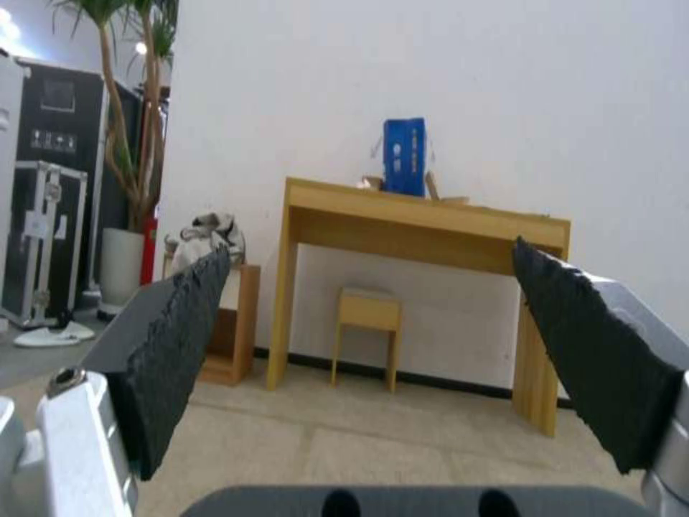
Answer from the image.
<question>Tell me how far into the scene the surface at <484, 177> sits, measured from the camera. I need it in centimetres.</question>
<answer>Approx. 213.2 centimetres.</answer>
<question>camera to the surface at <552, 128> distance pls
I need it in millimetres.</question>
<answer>Approx. 2120 millimetres.</answer>
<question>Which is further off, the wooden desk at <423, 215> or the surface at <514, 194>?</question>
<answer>The surface at <514, 194>.</answer>
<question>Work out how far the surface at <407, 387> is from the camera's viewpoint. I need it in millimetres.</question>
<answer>Approx. 2011 millimetres.</answer>
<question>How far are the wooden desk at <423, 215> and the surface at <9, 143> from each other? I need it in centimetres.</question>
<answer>Approx. 202.7 centimetres.</answer>
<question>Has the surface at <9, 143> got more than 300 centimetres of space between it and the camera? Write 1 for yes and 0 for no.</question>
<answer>0</answer>
